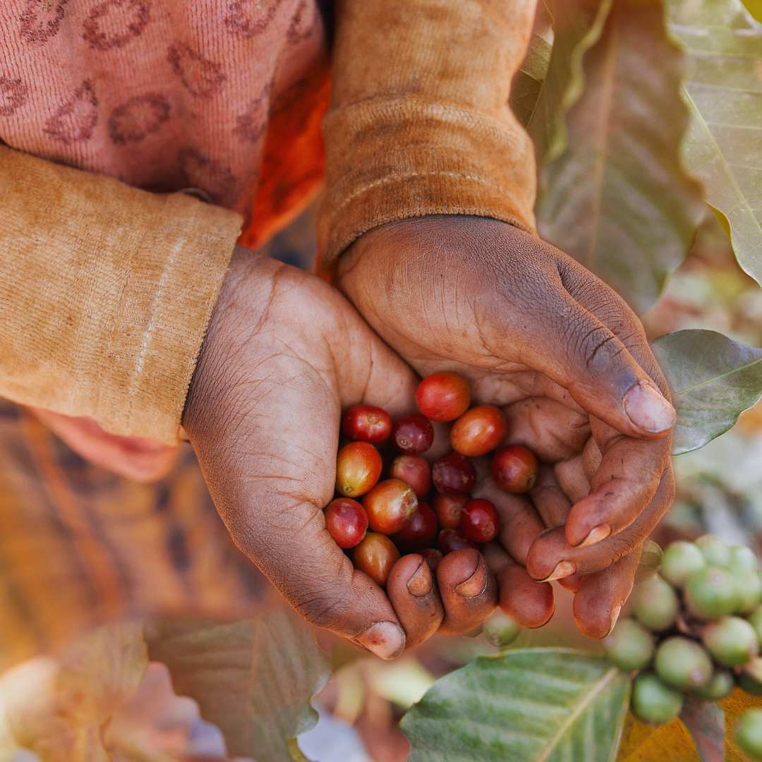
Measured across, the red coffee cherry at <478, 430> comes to 1.3 centimeters.
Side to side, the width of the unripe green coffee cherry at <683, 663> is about 1.4 centimeters.
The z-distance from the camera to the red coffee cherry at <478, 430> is 24.1 centimeters.
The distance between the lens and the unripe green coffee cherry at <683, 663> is 19.6 centimeters.
